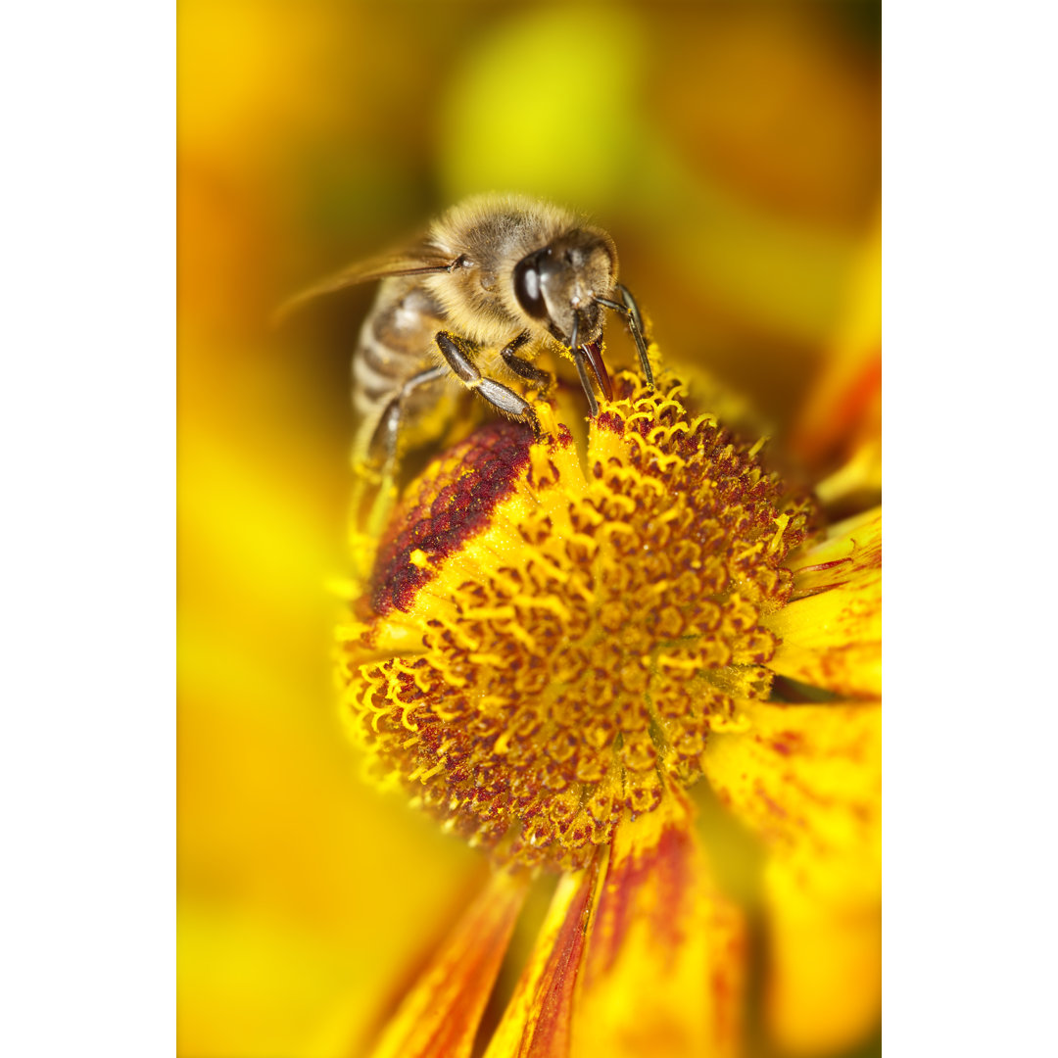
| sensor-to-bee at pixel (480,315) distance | 6.8 centimetres |
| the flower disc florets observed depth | 6.6 centimetres |
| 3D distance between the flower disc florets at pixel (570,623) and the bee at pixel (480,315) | 1.1 centimetres |
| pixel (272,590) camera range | 7.4 centimetres |
